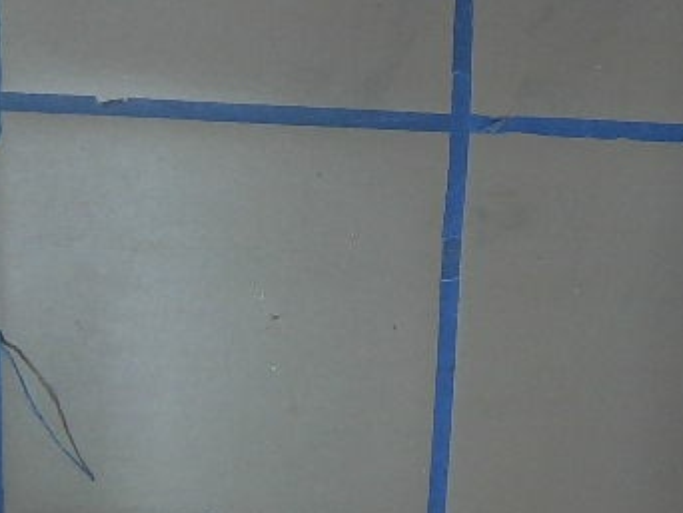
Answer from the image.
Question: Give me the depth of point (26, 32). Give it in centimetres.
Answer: 49.3 cm.

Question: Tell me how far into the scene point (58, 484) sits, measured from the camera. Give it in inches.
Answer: 21.3 in.

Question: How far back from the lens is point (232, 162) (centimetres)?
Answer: 49.8 cm.

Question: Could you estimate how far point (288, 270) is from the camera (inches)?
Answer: 19.9 in.

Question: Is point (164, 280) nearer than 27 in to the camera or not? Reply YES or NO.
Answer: YES.

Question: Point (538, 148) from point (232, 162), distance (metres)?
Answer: 0.162 m.

